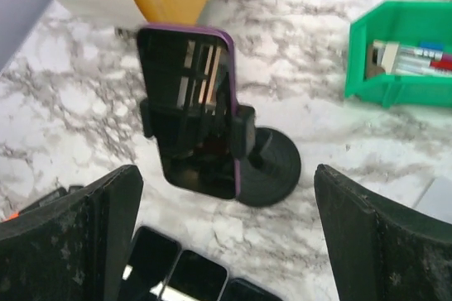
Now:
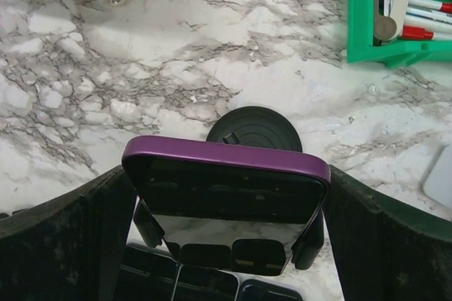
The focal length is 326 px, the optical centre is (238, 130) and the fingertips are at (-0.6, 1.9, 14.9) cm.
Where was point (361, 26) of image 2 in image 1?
[355, 69]
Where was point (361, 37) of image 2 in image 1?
[354, 77]
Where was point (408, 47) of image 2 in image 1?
[384, 78]
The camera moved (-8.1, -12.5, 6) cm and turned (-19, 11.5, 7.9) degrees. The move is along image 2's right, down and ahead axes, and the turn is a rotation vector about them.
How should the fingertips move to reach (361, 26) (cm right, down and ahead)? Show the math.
Same point in image 1: (355, 69)
Lens distortion: small
Without the rotation = (355, 69) rotated by (19, -11.5, -7.9) degrees = (277, -62)
Shift in y = -62 - 26 = -88 px
Pixels from centre = -62 - 130 = -192 px
Depth = (focal length * move down - pixels from centre * move ahead) / shift = (326 * (-12.5) - (-192) * 6) / (-88) = (-4075 - (-1152)) / (-88) = -2923 / (-88) = 33.2 cm
Right of the camera: about 12.7 cm
Down from the camera: about -10.8 cm
From the fingertips = (right, down, depth) - fingertips = (12.7, -10.8, 33.2) - (-0.6, 1.9, 14.9) = (13.3, -12.7, 18.3) cm
Between the fingers? no
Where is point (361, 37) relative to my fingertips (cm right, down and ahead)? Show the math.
Same point in image 1: (354, 77)
Lens distortion: small
Without the rotation = (354, 77) rotated by (19, -11.5, -7.9) degrees = (277, -52)
Shift in y = -52 - 37 = -89 px
Pixels from centre = -52 - 130 = -182 px
Depth = (focal length * move down - pixels from centre * move ahead) / shift = (326 * (-12.5) - (-182) * 6) / (-89) = (-4075 - (-1092)) / (-89) = -2983 / (-89) = 33.5 cm
Right of the camera: about 12.8 cm
Down from the camera: about -9.7 cm
From the fingertips = (right, down, depth) - fingertips = (12.8, -9.7, 33.5) - (-0.6, 1.9, 14.9) = (13.4, -11.6, 18.6) cm
Between the fingers? no
